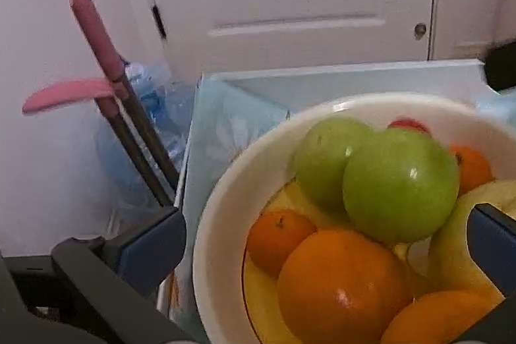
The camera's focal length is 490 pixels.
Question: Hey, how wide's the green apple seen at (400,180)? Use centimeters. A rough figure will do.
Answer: 5 centimeters

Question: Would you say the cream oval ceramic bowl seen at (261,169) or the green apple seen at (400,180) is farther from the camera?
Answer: the cream oval ceramic bowl

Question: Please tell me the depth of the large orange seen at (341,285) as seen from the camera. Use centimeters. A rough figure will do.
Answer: 19 centimeters

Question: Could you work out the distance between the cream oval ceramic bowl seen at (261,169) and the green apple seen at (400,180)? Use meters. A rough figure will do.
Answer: 0.10 meters

